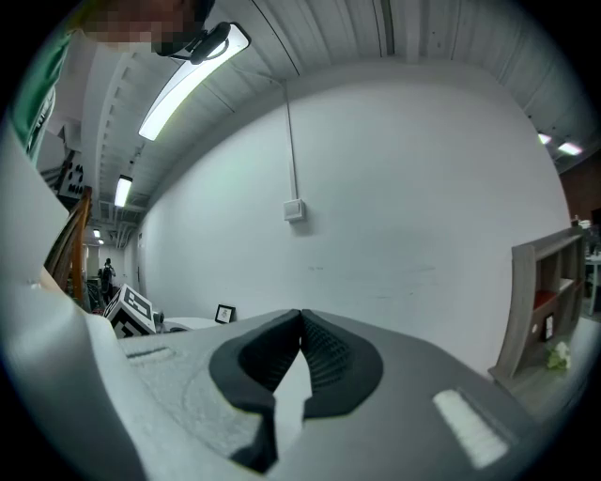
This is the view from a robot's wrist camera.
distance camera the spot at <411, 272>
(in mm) Roughly 455 millimeters.
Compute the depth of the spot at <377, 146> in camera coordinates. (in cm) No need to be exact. 54 centimeters from the camera.
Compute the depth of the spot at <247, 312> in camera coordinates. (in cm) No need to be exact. About 71 centimeters.
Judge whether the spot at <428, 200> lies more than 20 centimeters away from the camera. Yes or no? yes
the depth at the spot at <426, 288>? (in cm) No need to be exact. Approximately 42 centimeters.
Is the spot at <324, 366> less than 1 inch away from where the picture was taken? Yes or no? no
